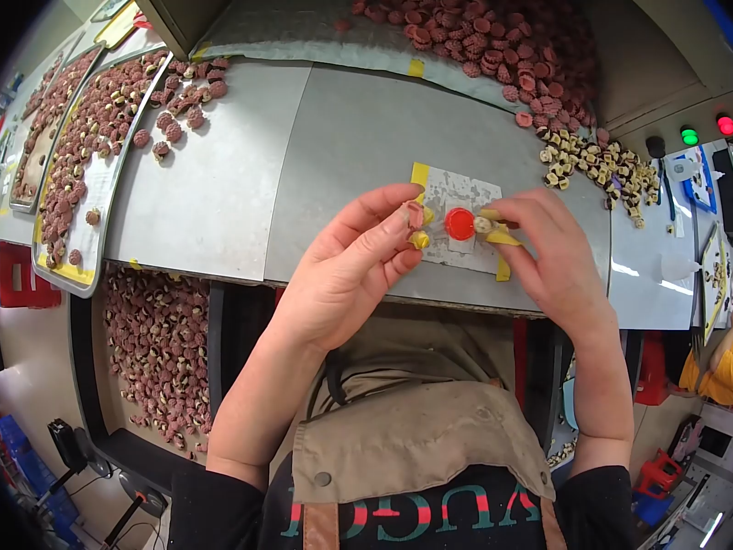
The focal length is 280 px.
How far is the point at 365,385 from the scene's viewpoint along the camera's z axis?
359mm

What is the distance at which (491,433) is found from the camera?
0.168 metres

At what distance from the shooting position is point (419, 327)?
15.09 inches

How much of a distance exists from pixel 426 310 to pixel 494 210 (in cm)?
21.8

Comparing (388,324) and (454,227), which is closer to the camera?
(454,227)

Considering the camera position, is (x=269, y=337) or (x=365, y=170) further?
(x=365, y=170)

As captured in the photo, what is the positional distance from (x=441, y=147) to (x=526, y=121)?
11.9cm

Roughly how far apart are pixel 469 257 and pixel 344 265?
0.130 meters

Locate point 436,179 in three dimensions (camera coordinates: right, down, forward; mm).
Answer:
(64, -90, 248)

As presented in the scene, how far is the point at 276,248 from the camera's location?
0.797ft

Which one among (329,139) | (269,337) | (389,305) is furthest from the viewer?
(389,305)

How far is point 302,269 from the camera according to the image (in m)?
0.199

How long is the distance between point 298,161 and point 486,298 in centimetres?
22.2

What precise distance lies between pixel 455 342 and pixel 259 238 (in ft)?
0.958

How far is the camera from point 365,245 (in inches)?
7.13

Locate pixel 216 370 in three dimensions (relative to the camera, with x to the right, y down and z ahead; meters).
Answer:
(-0.195, 0.120, 0.310)

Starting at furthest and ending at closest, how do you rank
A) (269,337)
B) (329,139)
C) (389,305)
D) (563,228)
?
(389,305), (329,139), (269,337), (563,228)

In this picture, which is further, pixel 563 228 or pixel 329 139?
pixel 329 139

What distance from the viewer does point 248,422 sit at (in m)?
0.217

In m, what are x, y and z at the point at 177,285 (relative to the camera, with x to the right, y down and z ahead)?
(-0.331, 0.016, 0.411)

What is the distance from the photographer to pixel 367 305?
22.5 cm

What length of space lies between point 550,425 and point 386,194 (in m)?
0.623

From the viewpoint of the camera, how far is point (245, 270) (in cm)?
24.0
